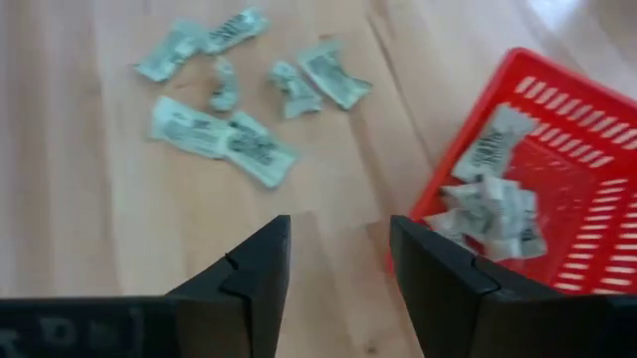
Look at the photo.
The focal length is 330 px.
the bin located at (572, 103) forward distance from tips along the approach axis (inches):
4.0
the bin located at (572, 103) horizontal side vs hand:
right
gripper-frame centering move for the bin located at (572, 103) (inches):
right 5.6, up 1.2
